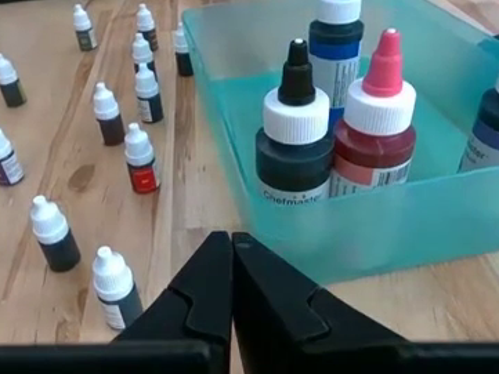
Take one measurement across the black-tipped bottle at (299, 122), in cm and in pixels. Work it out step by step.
Physical size ~ 2.6 cm
Edge pixels: (264, 122), (326, 122)
Size in the image = 326 - 264 = 62 px
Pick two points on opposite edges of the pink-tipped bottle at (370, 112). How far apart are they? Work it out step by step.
Physical size ~ 2.6 cm
Edge pixels: (344, 111), (410, 116)
Size in the image = sqrt((410 - 344)**2 + (116 - 111)**2) = 66 px
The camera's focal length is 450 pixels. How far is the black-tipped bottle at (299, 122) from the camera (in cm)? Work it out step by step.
Depth = focal length * physical size / size in the image = 450 * 2.6 / 62 = 18.9 cm
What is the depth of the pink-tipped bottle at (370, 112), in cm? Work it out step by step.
Depth = focal length * physical size / size in the image = 450 * 2.6 / 66 = 17.7 cm
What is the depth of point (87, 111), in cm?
39.2
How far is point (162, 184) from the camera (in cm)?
30.4
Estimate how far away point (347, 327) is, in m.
0.061
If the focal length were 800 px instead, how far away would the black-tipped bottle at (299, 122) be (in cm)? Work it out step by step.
Depth = focal length * physical size / size in the image = 800 * 2.6 / 62 = 33.5 cm
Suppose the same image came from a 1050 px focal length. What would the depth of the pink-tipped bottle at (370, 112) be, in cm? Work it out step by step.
Depth = focal length * physical size / size in the image = 1050 * 2.6 / 66 = 41.4 cm
